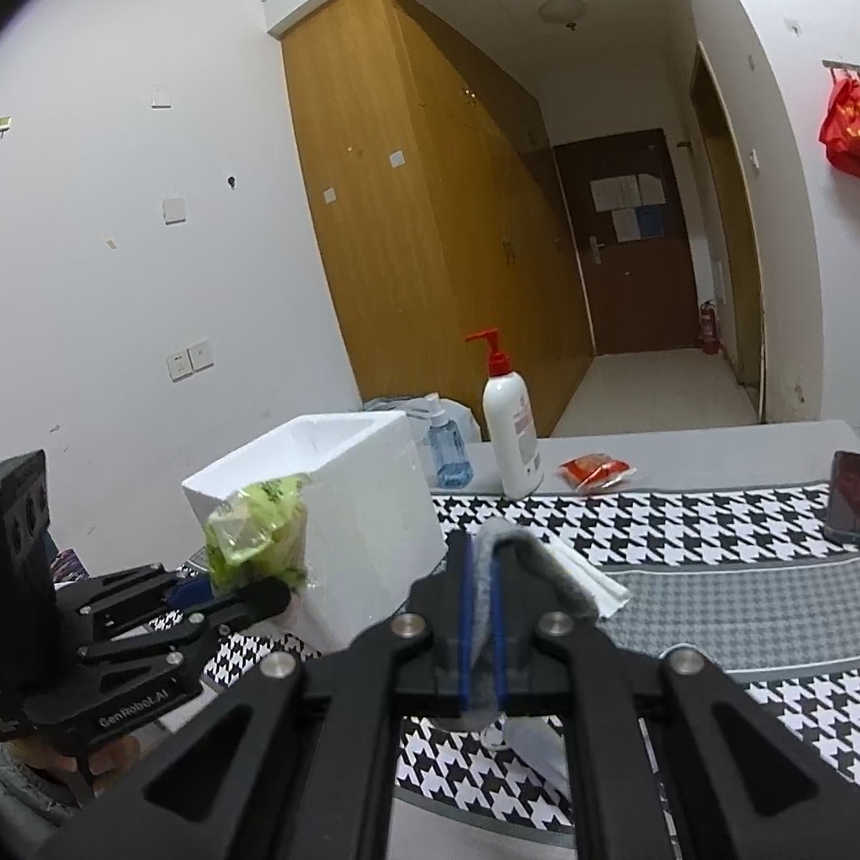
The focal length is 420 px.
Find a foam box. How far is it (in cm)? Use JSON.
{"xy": [354, 501], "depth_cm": 32.7}
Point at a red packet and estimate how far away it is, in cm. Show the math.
Location: (596, 472)
Endpoints: (564, 481), (627, 462)
Span in the image = sqrt((627 - 564)**2 + (481 - 462)**2) = 66 px
Actual span ~ 7.9 cm
Depth = focal length * actual span / span in the image = 420 * 7.9 / 66 = 50.3 cm
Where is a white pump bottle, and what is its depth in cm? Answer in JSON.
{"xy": [512, 433], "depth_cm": 47.6}
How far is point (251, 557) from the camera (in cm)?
15.8
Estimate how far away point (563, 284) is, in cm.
306.0
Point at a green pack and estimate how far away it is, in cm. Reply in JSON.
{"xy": [256, 536], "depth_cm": 16.0}
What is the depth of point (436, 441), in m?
0.558
